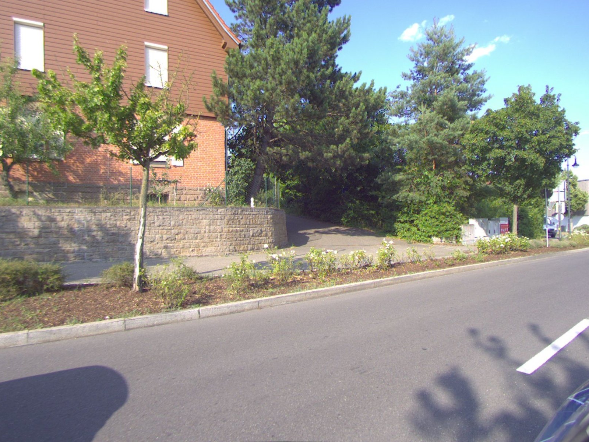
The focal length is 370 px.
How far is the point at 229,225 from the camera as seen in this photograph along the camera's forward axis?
43.1 feet

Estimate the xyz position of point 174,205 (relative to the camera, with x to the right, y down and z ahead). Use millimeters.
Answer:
(-4163, -506, 12530)

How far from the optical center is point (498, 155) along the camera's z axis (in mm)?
15185

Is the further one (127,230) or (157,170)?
(157,170)

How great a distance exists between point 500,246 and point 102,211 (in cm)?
1394

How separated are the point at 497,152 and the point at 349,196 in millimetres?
12146

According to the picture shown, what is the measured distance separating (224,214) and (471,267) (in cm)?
821

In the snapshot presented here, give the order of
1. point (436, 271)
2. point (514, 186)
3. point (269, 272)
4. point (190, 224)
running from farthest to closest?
point (514, 186), point (190, 224), point (436, 271), point (269, 272)

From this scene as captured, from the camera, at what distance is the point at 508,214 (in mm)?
24553

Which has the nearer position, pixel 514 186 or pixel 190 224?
pixel 190 224

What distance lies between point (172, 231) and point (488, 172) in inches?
530

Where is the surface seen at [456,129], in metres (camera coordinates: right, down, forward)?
(7.61, -4.14, 17.29)

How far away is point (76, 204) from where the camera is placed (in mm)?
11232

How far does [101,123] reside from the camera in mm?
5142

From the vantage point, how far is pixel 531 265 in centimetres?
1214

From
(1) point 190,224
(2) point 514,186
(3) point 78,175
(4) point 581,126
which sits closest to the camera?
(1) point 190,224

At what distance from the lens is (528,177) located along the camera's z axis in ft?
51.2

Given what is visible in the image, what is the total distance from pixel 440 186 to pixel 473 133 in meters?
3.89

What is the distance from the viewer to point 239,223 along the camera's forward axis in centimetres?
1346

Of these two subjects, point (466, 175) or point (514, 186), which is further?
point (466, 175)

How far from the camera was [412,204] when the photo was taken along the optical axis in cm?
1969

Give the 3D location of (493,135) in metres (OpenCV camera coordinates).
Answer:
(8.51, -3.53, 15.79)

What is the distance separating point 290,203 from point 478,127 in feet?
74.5
